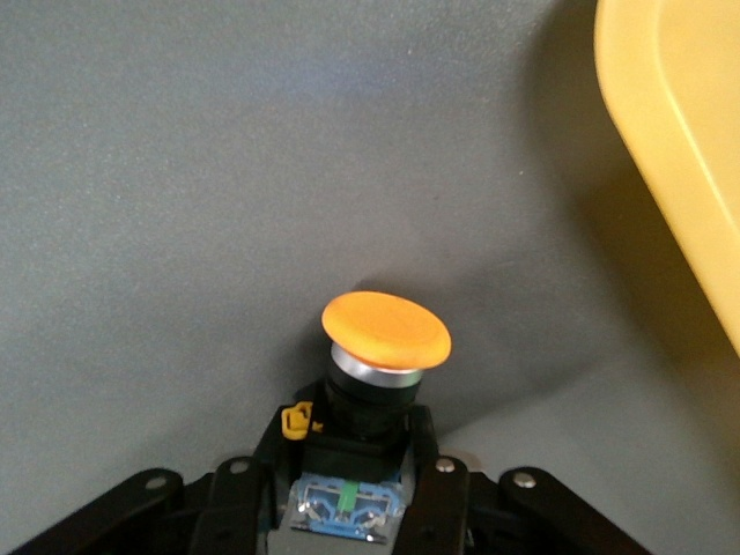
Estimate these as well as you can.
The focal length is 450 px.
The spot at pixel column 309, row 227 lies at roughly 14.1 centimeters from the camera.
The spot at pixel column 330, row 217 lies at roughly 14.1 centimeters from the camera.
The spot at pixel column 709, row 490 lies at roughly 18.4 centimeters from the camera.
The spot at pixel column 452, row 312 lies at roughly 15.3 centimeters from the camera.
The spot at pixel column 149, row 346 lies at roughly 14.9 centimeters from the camera.
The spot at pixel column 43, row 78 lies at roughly 12.4 centimeters from the camera.
